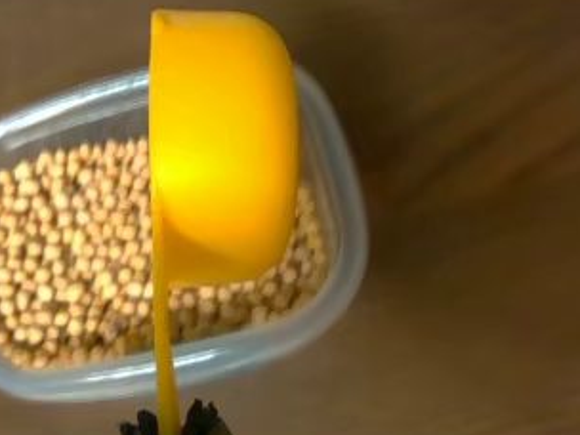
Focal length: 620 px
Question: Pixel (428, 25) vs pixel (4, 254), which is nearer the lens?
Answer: Pixel (4, 254).

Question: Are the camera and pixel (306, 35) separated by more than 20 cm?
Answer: Yes.

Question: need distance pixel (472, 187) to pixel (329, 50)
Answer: 9.8 cm.

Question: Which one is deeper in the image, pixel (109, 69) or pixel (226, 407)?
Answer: Pixel (109, 69).

